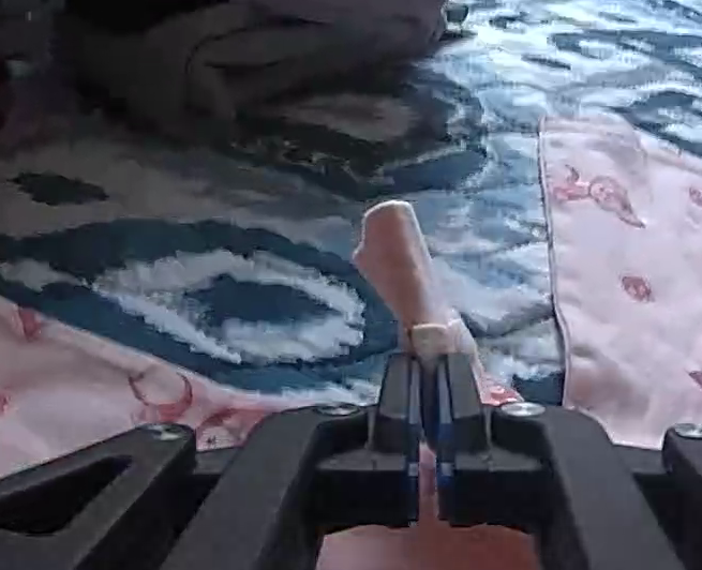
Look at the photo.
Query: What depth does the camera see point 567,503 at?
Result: 0.079 metres.
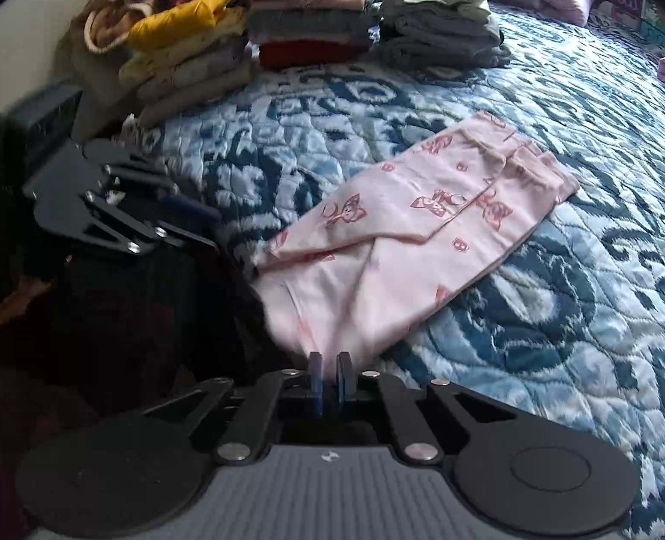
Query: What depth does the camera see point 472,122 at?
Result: 0.432 metres.
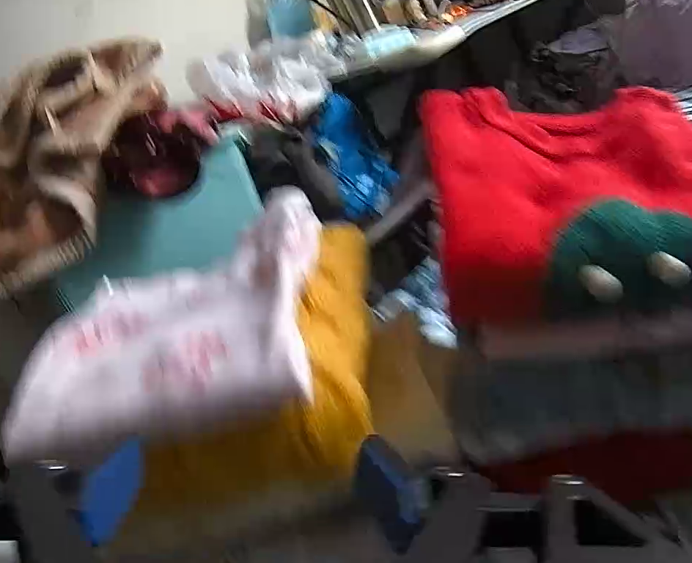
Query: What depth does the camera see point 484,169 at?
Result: 0.315 metres.
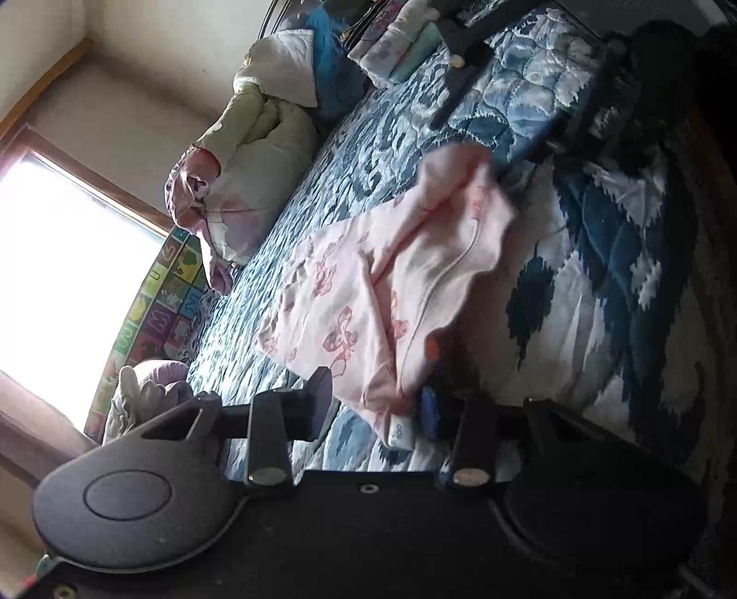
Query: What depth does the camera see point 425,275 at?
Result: 0.172 metres.
